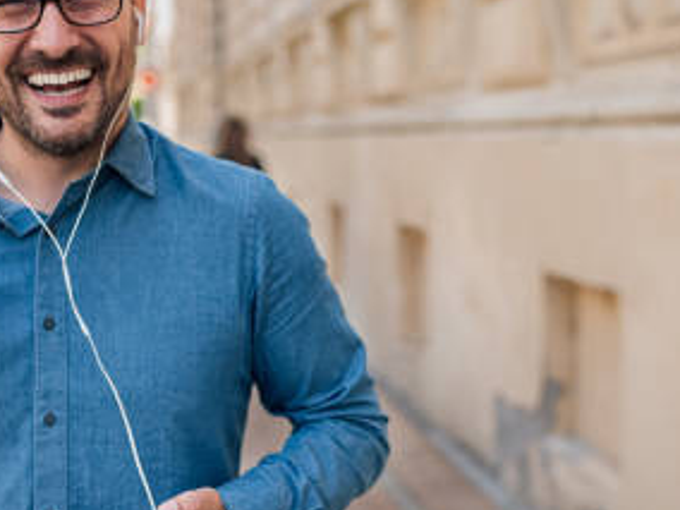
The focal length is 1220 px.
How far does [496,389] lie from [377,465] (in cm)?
472

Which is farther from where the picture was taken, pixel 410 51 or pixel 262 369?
pixel 410 51

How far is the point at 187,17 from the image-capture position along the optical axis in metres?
33.7

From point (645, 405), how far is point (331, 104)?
699cm

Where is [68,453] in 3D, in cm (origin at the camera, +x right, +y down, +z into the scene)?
(-38, 28, 168)

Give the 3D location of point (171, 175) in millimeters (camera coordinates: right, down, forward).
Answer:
(-261, -122, 1870)

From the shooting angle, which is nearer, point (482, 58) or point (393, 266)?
point (482, 58)

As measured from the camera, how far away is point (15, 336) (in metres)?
1.71

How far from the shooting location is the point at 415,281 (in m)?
9.11

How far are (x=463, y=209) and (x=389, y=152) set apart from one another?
1915 mm

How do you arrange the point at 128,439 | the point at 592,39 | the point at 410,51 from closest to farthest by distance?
the point at 128,439 → the point at 592,39 → the point at 410,51

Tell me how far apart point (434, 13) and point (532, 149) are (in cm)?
244

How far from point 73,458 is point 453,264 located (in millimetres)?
5731

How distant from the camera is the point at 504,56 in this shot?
6517 millimetres

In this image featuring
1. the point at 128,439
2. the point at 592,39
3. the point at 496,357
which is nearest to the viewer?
the point at 128,439

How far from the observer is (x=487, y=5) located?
6.84 m

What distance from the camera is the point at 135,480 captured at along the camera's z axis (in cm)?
170

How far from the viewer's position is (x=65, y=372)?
169 centimetres

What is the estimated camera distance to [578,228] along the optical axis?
544 centimetres

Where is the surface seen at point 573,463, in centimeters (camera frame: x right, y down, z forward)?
(102, 92, 544)

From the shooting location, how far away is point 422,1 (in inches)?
332

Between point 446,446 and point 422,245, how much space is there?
2011mm

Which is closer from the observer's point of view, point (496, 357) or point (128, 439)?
point (128, 439)
